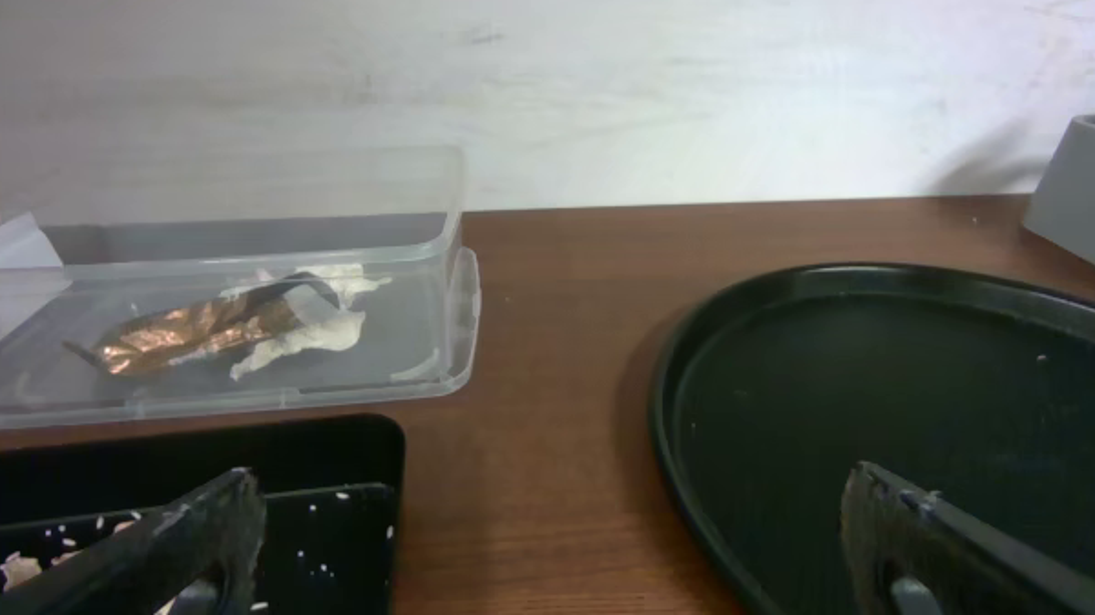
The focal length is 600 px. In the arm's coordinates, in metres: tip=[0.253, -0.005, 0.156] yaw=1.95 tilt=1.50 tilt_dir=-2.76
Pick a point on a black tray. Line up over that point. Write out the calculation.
Black tray: pixel (948, 375)
Going straight down, the gripper lands: below the image
Error right in the image ≈ 0.247 m
Error up in the image ≈ 0.232 m
Image right, in the arm's axes = (cos(yaw), sin(yaw)) = (cos(1.95), sin(1.95)) = (-0.370, 0.929)
Image up, in the arm's axes = (-sin(yaw), cos(yaw)) = (-0.929, -0.370)
Move = error right · image right + error up · image up = 0.247 · (-0.370, 0.929) + 0.232 · (-0.929, -0.370) = (-0.307, 0.144) m
Goal = tip + move = (0.253, -0.005) + (-0.307, 0.144) = (-0.054, 0.139) m
Length of the move = √((-0.307)² + 0.144²) = 0.339 m
Lined up already (within 0.02 m)? 0.339 ≥ 0.02, so no
